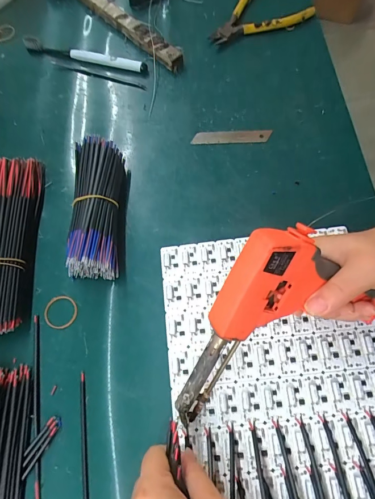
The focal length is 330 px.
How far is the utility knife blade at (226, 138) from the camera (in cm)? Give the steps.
Edges: (192, 138), (270, 136)
Real size parallel to the image plane ≈ 9.6 cm
Apparent size = √((270 − 192)² + (138 − 136)²) = 78 px
Depth = focal length × real size ÷ apparent size = 330 × 9.6 ÷ 78 = 40.6 cm
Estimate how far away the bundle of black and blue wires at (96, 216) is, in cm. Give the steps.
Edges: (100, 137), (94, 279)
Real size parallel to the image plane ≈ 15.0 cm
Apparent size = √((100 − 94)² + (279 − 137)²) = 142 px
Depth = focal length × real size ÷ apparent size = 330 × 15.0 ÷ 142 = 34.9 cm
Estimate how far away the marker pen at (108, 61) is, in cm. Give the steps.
Edges: (69, 53), (147, 68)
Real size parallel to the image plane ≈ 10.7 cm
Apparent size = √((147 − 69)² + (68 − 53)²) = 79 px
Depth = focal length × real size ÷ apparent size = 330 × 10.7 ÷ 79 = 44.7 cm
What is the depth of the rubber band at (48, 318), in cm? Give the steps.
Edges: (60, 295), (60, 330)
Real size parallel to the image plane ≈ 3.5 cm
Apparent size = 330 − 295 = 35 px
Depth = focal length × real size ÷ apparent size = 330 × 3.5 ÷ 35 = 33.0 cm
